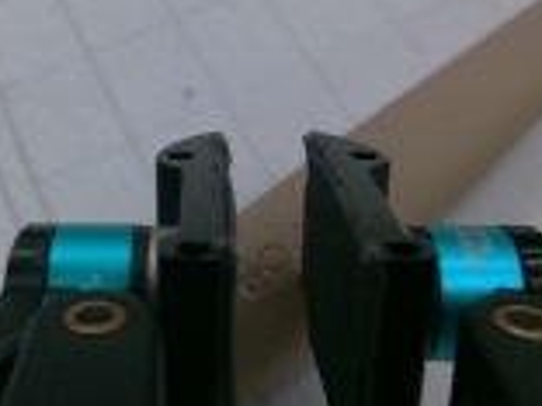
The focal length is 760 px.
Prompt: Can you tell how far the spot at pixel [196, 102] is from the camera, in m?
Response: About 0.150 m.

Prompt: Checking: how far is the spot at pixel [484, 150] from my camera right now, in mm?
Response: It's 129 mm away.

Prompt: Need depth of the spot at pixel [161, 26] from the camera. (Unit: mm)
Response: About 158 mm from the camera.

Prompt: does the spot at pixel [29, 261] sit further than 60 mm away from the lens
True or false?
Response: true

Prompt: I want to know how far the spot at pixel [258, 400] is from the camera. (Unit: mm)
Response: Roughly 107 mm.

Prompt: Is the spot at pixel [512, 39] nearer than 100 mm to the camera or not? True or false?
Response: false

